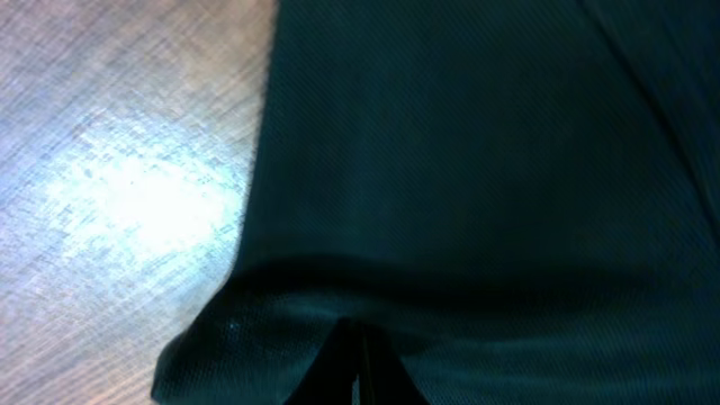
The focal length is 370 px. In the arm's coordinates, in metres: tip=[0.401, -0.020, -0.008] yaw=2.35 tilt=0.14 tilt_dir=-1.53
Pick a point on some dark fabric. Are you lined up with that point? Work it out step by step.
Dark fabric: pixel (484, 206)
Going straight down, the gripper lands at: (357, 324)
Error right in the image ≈ 0.029 m
Error up in the image ≈ 0.036 m
Image right, in the arm's axes = (cos(yaw), sin(yaw)) = (cos(2.35), sin(2.35)) = (-0.703, 0.711)
Image up, in the arm's axes = (-sin(yaw), cos(yaw)) = (-0.711, -0.703)
Move = error right * image right + error up * image up = 0.029 * (-0.703, 0.711) + 0.036 * (-0.711, -0.703) = (-0.046, -0.005) m
Target = tip + move = (0.401, -0.020) + (-0.046, -0.005) = (0.355, -0.025) m
Length of the move = sqrt((-0.046)^2 + (-0.005)^2) = 0.046 m
Lined up (within 0.02 m)? 0.046 >= 0.02, so no
